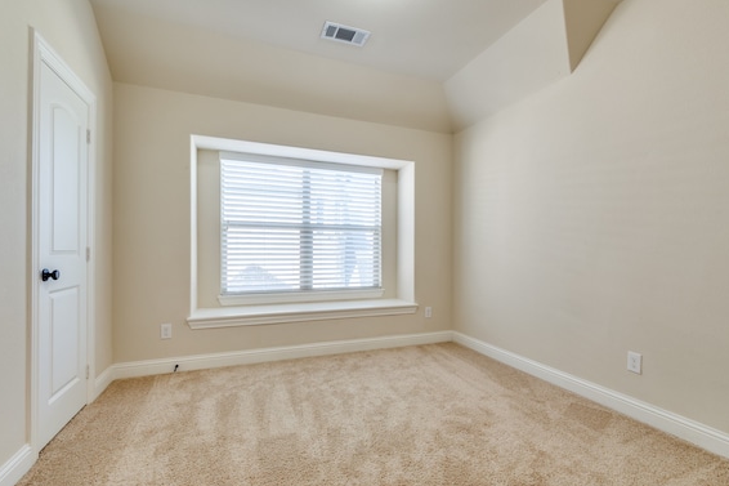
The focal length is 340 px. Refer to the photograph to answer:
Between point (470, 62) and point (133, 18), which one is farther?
point (470, 62)

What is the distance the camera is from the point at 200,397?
7.73 ft

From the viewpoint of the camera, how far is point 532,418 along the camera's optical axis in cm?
202

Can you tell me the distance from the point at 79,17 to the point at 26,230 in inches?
56.8

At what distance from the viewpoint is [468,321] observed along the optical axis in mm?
3536

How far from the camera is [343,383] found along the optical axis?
259 centimetres

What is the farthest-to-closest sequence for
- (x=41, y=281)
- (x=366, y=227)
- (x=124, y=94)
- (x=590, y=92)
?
1. (x=366, y=227)
2. (x=124, y=94)
3. (x=590, y=92)
4. (x=41, y=281)

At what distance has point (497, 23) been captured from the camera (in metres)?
2.47

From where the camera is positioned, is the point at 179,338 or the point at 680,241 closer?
the point at 680,241

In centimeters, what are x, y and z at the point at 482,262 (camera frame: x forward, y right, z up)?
(335, 120, -20)

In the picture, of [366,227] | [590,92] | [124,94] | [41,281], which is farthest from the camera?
[366,227]

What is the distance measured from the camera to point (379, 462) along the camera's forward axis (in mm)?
1607

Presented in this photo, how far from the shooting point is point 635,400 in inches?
79.5

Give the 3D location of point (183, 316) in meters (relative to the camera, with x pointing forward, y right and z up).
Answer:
(2.87, -1.52, -0.62)

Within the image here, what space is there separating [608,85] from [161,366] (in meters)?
3.91

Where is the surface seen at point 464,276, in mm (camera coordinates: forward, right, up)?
(3616, 1093, -369)

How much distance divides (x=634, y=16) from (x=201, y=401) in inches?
147

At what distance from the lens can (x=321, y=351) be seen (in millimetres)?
3248

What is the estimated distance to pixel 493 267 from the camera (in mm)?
3201

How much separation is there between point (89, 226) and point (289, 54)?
1.95m

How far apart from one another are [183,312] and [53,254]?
1.13 m

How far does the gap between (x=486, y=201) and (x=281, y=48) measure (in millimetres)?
2274

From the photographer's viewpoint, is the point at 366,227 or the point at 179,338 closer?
the point at 179,338
